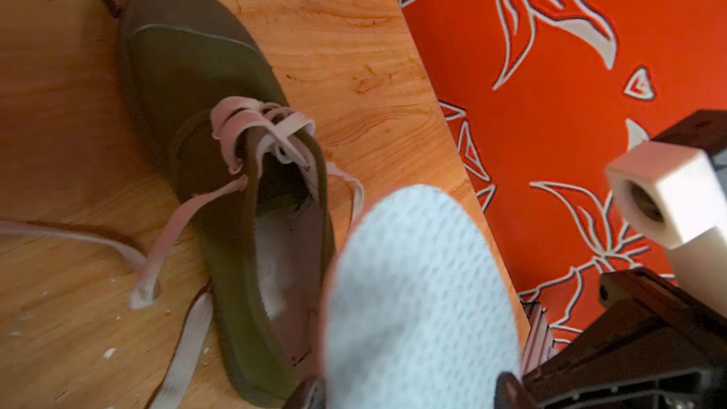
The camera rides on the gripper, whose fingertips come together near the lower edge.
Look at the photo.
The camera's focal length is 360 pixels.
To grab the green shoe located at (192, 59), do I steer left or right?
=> For the green shoe located at (192, 59), it's left.
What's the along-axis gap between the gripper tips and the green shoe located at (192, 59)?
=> 16.4 centimeters in the pointing direction.
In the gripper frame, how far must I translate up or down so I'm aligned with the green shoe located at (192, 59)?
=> Move the gripper 5.6 centimeters up.
